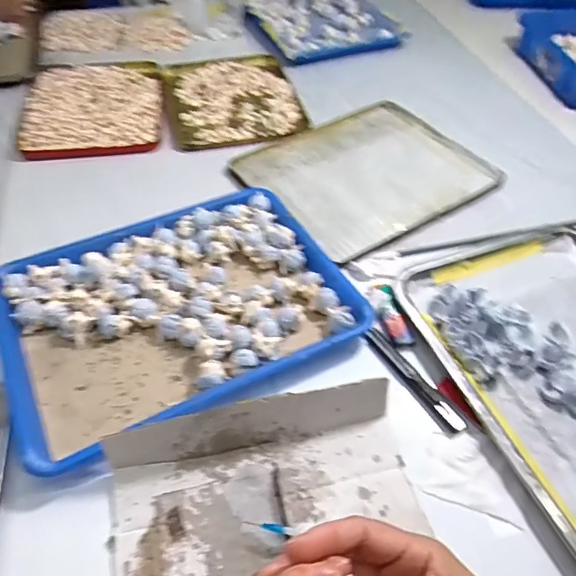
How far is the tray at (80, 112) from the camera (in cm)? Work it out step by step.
Opposite edges: (20, 114), (162, 107)
Real size ≈ 21.5 cm
Apparent size = sqrt((162 - 20)^2 + (114 - 107)^2) = 142 px
Focal length ≈ 500 px
Depth = focal length * real size / apparent size = 500 * 21.5 / 142 = 75.7 cm
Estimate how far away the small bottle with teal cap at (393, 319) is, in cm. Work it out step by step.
Opposite edges: (375, 285), (403, 346)
Real size ≈ 7.0 cm
Apparent size = sqrt((403 - 375)^2 + (346 - 285)^2) = 67 px
Depth = focal length * real size / apparent size = 500 * 7.0 / 67 = 52.2 cm
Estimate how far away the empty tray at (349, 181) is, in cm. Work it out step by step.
Opposite edges: (228, 164), (506, 178)
Real size ≈ 37.0 cm
Apparent size = sqrt((506 - 228)^2 + (178 - 164)^2) = 278 px
Depth = focal length * real size / apparent size = 500 * 37.0 / 278 = 66.5 cm
